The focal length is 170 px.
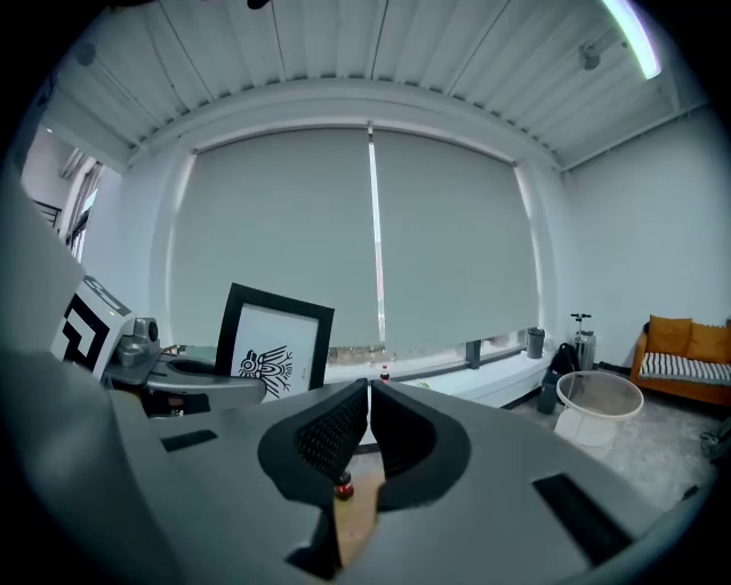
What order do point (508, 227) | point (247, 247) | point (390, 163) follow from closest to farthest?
point (247, 247) → point (390, 163) → point (508, 227)

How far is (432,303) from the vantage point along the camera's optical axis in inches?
51.36

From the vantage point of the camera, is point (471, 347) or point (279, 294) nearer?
point (279, 294)

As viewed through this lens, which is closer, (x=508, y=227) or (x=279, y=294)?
(x=279, y=294)

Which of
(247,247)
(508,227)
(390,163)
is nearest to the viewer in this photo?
(247,247)

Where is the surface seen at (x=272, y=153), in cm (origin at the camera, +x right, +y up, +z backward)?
(-86.3, 124.0, -115.5)

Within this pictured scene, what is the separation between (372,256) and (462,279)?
2.546 ft

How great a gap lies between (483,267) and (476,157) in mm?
1316

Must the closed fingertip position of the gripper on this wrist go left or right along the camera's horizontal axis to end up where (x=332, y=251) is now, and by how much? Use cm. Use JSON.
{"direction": "left", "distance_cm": 26.1}

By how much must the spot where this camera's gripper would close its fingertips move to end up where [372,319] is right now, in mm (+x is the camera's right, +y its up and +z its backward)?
(29, -134, -1132)

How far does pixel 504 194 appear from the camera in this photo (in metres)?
1.48

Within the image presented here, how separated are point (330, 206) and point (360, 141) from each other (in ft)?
2.46

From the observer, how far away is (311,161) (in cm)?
120.0

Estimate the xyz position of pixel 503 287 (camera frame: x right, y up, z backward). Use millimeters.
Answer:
(1287, 61, -1425)

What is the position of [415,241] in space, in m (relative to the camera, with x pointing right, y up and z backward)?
(0.355, 0.409, -1.299)

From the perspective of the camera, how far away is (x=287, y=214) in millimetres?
1171

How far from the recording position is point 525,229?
4.980ft

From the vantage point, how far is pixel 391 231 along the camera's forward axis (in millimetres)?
1275

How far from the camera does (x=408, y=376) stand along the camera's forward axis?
4.445 feet

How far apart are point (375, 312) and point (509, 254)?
1507 mm

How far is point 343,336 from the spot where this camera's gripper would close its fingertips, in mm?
1145

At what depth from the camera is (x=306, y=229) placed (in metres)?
1.19

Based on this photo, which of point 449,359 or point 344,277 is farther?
point 449,359

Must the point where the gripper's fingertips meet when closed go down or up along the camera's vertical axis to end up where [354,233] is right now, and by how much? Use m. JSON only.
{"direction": "up", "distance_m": 0.499}

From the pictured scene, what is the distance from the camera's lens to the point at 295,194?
3.874 ft

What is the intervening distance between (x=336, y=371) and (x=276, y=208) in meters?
1.40

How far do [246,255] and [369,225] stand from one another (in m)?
0.97
